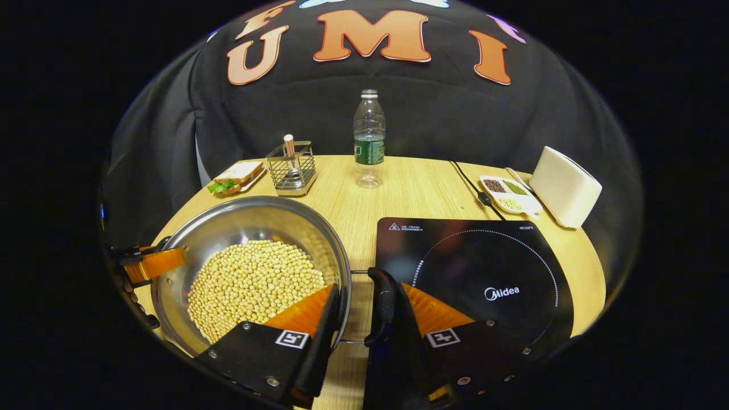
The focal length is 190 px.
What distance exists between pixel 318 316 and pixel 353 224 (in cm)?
22.8

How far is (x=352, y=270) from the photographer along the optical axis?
0.231m

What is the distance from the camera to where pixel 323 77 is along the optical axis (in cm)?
43.4

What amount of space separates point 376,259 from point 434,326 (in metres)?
0.121

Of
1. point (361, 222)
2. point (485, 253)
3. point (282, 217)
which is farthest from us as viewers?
point (361, 222)

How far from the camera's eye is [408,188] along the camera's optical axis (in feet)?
1.332

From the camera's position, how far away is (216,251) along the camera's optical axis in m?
0.200

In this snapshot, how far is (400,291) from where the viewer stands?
12.0cm

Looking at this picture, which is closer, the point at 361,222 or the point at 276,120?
the point at 361,222

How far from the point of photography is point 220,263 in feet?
0.606

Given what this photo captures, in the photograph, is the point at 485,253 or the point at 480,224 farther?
the point at 480,224

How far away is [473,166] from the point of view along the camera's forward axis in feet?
1.667

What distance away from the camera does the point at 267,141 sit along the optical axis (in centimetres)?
59.6

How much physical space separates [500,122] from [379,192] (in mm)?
563

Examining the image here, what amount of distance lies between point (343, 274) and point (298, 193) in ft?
0.938

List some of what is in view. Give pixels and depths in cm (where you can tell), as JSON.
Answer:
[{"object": "dish", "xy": [508, 193], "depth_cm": 35.0}, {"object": "bottle", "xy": [369, 139], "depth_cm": 32.7}, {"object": "sandwich", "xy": [236, 176], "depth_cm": 37.5}, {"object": "pot", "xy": [251, 267], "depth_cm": 19.2}, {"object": "table", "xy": [410, 188], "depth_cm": 40.6}, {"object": "box", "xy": [564, 185]}]

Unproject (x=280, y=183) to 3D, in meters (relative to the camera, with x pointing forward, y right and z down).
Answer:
(0.376, -0.191, -0.065)

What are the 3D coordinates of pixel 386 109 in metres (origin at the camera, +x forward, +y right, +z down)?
(0.504, 0.066, -0.363)
